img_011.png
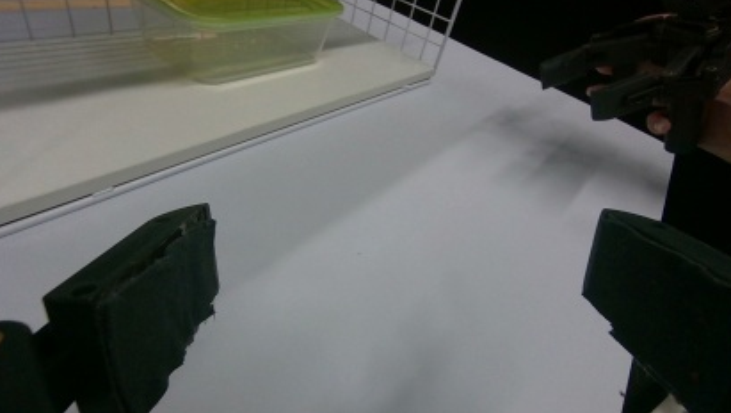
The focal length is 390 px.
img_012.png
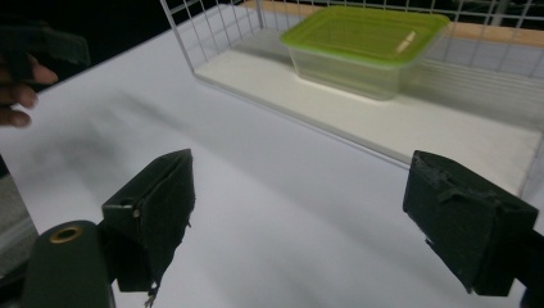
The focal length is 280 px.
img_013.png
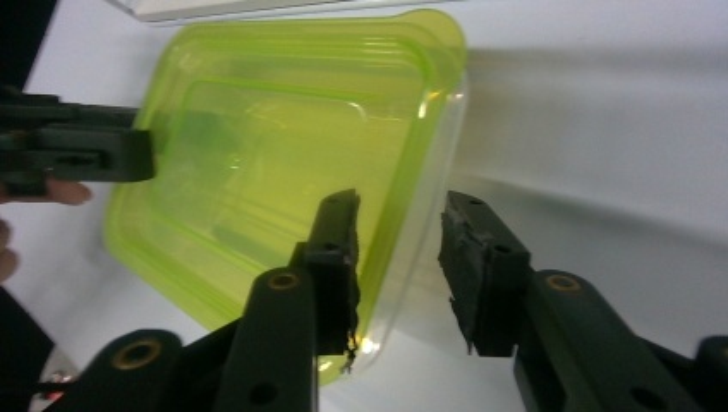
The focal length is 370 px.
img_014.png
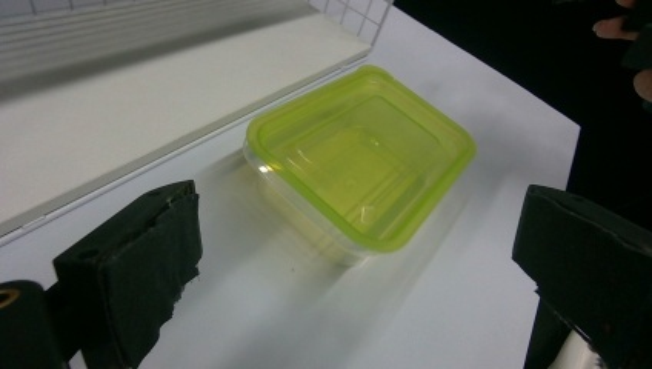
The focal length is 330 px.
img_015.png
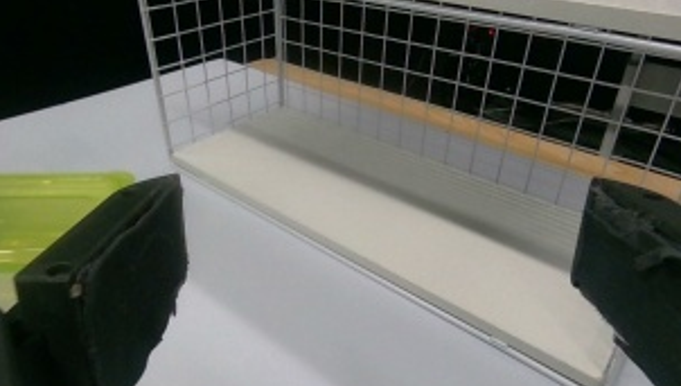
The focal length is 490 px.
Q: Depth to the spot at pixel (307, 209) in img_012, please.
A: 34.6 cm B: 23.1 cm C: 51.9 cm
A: B
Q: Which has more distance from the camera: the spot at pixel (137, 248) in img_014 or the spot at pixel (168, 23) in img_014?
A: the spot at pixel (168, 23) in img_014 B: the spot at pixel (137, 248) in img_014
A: A
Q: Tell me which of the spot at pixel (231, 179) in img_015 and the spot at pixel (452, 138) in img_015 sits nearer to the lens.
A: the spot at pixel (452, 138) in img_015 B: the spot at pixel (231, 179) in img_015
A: B
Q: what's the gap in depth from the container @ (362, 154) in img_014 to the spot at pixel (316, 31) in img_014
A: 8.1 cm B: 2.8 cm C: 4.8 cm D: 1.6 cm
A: A
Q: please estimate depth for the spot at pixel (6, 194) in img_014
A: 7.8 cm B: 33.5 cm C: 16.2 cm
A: C
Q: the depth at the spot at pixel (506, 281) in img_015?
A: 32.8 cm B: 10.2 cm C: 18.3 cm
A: A
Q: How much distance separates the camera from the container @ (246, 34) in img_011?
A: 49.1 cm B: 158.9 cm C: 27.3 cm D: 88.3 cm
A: C
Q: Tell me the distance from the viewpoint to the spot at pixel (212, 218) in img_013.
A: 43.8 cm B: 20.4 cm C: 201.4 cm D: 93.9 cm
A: B
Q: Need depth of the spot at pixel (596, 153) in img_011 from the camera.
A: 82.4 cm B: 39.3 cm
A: B
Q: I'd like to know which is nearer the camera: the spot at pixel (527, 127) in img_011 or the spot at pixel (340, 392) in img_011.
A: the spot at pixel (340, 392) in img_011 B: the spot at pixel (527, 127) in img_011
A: A
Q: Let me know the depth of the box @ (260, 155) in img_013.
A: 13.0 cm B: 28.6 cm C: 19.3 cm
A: C
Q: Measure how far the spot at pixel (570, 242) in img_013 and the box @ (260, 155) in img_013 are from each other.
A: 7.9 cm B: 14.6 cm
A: B
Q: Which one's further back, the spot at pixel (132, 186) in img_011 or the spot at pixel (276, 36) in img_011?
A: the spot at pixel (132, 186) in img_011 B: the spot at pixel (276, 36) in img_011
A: B
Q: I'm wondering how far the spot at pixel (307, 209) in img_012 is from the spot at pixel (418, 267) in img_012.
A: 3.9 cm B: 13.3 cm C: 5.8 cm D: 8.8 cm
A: D
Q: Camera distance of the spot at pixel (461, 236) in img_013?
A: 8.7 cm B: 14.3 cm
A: A
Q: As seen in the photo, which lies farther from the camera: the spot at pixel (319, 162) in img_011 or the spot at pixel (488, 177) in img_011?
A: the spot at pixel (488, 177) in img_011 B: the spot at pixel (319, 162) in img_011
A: A
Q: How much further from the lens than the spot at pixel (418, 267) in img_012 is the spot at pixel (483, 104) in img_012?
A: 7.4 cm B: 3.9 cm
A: A
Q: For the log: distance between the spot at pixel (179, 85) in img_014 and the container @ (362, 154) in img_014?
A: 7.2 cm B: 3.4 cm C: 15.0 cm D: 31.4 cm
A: C
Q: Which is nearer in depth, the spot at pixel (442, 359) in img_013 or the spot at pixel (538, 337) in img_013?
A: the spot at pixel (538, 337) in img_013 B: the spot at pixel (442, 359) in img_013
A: A
